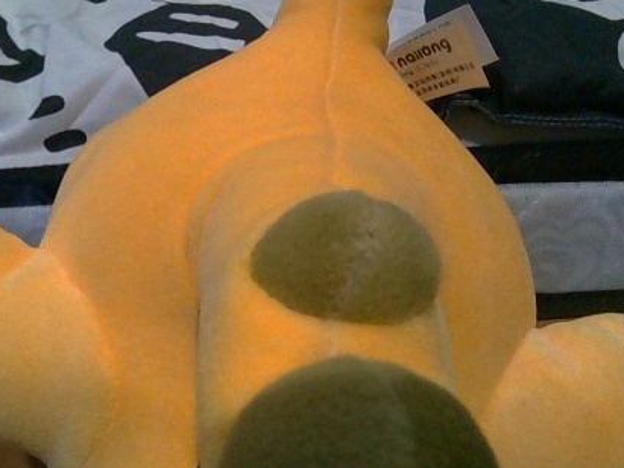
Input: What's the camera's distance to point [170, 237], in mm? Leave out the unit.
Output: 112
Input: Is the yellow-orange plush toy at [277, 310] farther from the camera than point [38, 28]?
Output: no
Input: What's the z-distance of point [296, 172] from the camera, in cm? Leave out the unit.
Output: 10.0
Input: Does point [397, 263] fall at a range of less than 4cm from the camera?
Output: no
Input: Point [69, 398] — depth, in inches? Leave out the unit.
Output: 4.3
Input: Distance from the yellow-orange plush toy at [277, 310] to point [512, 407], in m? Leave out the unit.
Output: 0.073
